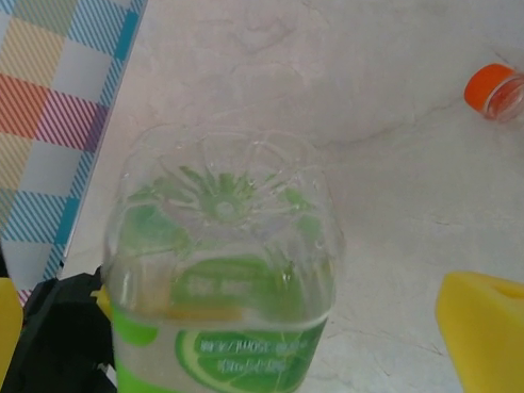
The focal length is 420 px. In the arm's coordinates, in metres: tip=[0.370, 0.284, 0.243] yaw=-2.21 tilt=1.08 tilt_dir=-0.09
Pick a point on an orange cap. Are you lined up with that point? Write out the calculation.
Orange cap: pixel (491, 76)
Where the gripper would land if lowered vertically: (277, 298)
Gap right in the image ~ 0.034 m
Gap up in the image ~ 0.124 m
Image right, in the arm's axes = (cos(yaw), sin(yaw)) = (cos(-2.21), sin(-2.21)) = (-0.597, -0.803)
Image up, in the arm's axes = (-sin(yaw), cos(yaw)) = (0.803, -0.597)
Move = gap right * image right + gap up * image up = 0.034 * (-0.597, -0.803) + 0.124 * (0.803, -0.597) = (0.079, -0.101) m
New position = tip + move = (0.370, 0.284) + (0.079, -0.101) = (0.449, 0.183) m
Length of the move = sqrt(0.079**2 + (-0.101)**2) = 0.128 m
Lined up (within 0.02 m)? 0.128 >= 0.02, so no
